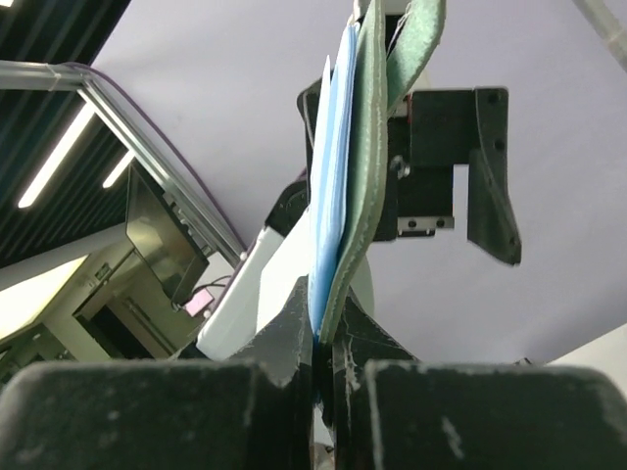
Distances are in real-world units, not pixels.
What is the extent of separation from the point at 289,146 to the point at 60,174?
3.393 meters

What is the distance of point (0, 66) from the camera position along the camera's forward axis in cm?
65.9

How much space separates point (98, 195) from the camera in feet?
13.801

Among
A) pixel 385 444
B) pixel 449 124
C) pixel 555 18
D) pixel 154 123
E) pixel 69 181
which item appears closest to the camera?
pixel 385 444

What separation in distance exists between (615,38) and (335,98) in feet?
1.621

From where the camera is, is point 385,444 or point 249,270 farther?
point 249,270

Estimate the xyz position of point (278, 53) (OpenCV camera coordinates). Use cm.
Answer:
(-5.5, -29.2, 68.2)

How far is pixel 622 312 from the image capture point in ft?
2.105

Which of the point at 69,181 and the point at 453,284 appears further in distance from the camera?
the point at 69,181

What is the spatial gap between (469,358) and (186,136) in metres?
0.659

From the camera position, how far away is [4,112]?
2508 millimetres

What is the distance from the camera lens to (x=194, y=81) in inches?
29.56

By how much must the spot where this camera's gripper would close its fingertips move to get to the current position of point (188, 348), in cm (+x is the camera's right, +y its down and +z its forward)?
(-14.1, 10.7, 32.0)

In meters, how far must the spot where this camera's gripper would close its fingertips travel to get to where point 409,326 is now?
0.660

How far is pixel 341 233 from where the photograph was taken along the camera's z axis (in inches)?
3.78

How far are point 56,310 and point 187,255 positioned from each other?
15.729 feet

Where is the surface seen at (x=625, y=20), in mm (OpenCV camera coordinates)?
(403, -278, 529)

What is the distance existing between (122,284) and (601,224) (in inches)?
193.57

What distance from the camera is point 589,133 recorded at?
0.582 m

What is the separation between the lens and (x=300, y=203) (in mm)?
377

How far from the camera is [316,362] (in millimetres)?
90

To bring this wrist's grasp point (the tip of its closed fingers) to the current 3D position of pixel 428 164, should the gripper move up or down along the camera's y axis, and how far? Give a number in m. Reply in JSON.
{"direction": "up", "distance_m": 0.064}

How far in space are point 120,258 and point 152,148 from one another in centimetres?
426.1

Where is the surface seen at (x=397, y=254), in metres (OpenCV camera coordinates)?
(0.146, 0.033, 0.730)

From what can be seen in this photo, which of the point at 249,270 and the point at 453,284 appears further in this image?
the point at 453,284

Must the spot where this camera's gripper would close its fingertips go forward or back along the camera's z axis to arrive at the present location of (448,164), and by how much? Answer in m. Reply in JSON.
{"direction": "forward", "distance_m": 0.128}

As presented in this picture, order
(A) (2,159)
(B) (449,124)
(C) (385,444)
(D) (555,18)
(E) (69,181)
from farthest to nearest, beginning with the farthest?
(E) (69,181)
(A) (2,159)
(D) (555,18)
(B) (449,124)
(C) (385,444)
